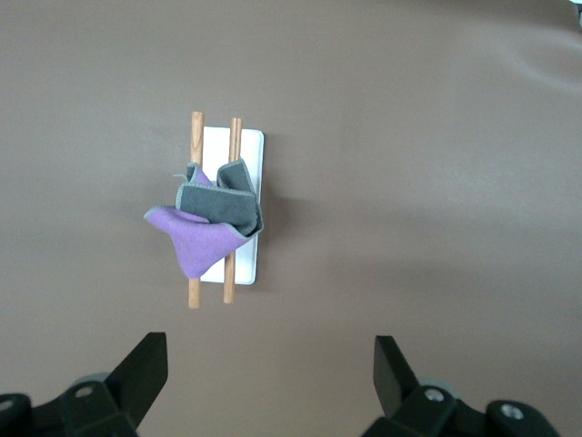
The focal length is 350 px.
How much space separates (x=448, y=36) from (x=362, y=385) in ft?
1.867

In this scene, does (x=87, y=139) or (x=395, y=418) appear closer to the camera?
(x=395, y=418)

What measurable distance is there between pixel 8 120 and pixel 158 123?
23.2cm

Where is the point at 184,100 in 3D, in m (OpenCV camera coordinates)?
(-0.168, -0.186, 0.537)

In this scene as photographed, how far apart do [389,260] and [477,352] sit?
0.218 meters

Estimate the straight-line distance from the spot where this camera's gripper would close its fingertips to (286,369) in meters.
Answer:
0.458

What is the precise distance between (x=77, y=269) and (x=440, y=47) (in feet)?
2.188

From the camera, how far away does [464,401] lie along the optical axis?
590mm

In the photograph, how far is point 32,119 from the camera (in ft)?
1.770

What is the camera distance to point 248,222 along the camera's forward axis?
40.3cm

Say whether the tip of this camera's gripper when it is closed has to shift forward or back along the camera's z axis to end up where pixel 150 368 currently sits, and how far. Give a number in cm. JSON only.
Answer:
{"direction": "back", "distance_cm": 3.1}

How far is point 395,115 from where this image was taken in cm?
54.0

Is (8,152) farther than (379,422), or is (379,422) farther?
(8,152)

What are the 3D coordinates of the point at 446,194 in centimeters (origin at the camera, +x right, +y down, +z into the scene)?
(24.1, -4.4, 55.3)

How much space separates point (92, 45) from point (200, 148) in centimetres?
28.5

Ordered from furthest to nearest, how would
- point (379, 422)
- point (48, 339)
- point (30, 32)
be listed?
point (48, 339) > point (30, 32) > point (379, 422)

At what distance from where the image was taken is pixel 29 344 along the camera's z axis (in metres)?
0.579

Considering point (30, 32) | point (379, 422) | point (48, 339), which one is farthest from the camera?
point (48, 339)

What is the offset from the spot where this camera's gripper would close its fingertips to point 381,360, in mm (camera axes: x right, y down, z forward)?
(45, -8, -26)

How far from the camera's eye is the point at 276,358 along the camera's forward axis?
0.583 meters

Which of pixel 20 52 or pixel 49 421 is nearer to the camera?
pixel 49 421

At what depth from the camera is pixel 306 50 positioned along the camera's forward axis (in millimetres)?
529

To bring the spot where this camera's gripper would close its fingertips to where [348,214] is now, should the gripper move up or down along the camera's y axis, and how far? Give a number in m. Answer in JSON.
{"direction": "up", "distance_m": 0.075}

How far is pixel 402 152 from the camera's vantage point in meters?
0.546

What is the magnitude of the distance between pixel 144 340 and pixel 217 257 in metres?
0.277

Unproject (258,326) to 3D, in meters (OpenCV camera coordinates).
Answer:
(-0.058, 0.170, 0.577)

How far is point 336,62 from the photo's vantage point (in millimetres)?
532
